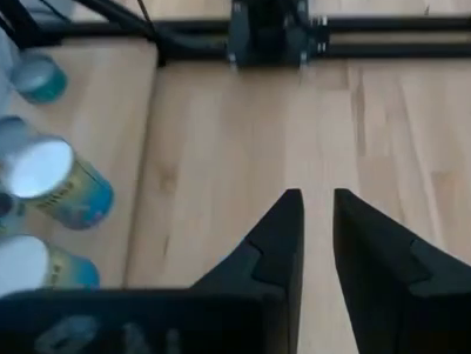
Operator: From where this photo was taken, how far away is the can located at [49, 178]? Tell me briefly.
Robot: The can located at [49, 178] lies at roughly 356 millimeters from the camera.
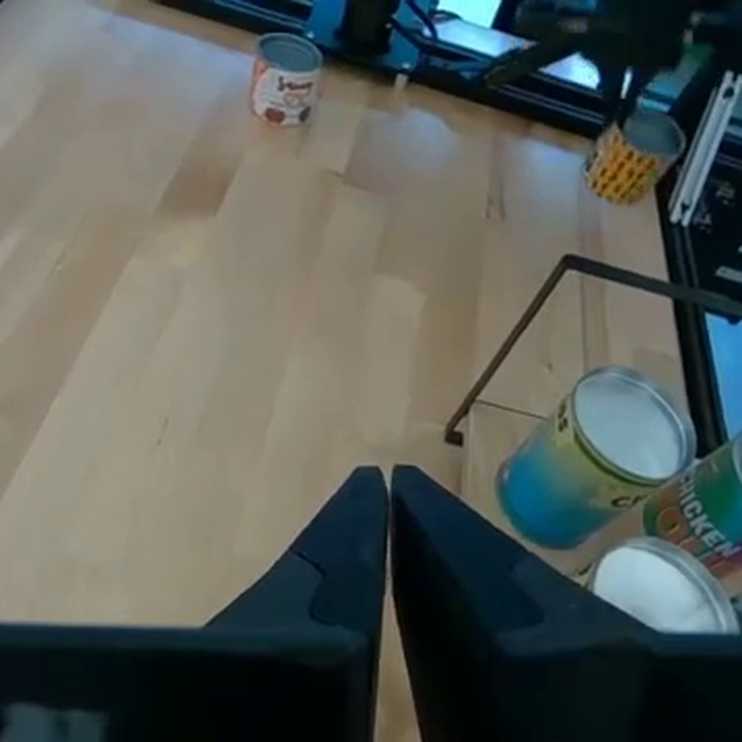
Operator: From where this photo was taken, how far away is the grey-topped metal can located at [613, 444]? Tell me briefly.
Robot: The grey-topped metal can located at [613, 444] lies at roughly 335 millimeters from the camera.
